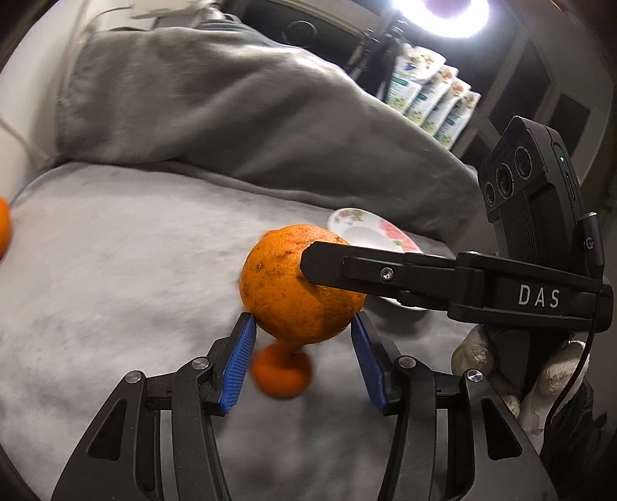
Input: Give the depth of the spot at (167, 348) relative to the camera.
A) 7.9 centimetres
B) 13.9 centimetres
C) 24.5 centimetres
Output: B
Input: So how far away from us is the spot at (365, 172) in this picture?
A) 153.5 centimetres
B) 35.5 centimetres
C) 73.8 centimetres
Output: B
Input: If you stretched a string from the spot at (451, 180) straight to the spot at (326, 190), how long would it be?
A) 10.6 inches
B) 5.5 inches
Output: A
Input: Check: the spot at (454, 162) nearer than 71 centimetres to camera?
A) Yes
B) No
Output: A
